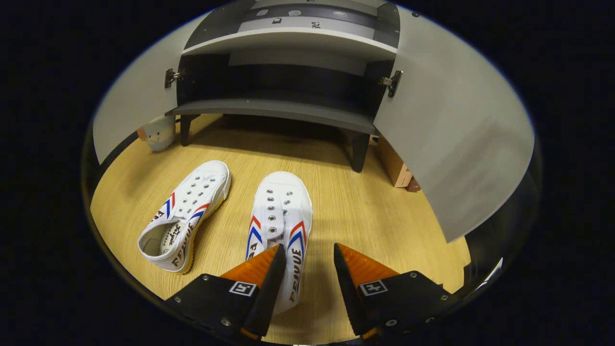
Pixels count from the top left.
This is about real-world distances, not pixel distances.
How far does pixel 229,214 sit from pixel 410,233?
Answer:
Around 32.2 centimeters.
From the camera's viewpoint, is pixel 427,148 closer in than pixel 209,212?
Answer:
yep
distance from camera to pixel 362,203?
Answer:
About 27.2 centimeters.
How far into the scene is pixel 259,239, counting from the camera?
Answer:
14.1 centimeters from the camera.
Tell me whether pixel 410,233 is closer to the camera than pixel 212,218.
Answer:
nope
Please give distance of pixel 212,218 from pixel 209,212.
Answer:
Estimated: 2.1 centimeters.
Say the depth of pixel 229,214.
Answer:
It's 20.2 centimeters away.
